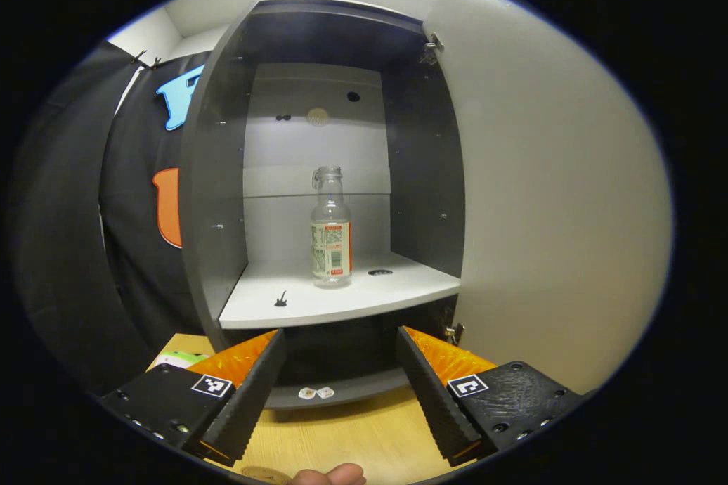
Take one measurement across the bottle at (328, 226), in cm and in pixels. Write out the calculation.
True size ~ 5.4 cm
Edges: (311, 227), (351, 226)
Size in pixels = sqrt((351 - 311)**2 + (227 - 226)**2) = 40 px
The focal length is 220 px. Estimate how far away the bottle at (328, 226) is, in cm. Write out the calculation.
Distance from the camera = focal length * true size / size in pixels = 220 * 5.4 / 40 = 29.7 cm
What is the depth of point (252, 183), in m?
0.433
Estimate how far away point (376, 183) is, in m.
0.507
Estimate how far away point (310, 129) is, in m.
0.457
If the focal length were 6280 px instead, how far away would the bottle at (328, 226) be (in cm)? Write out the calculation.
Distance from the camera = focal length * true size / size in pixels = 6280 * 5.4 / 40 = 847.8 cm
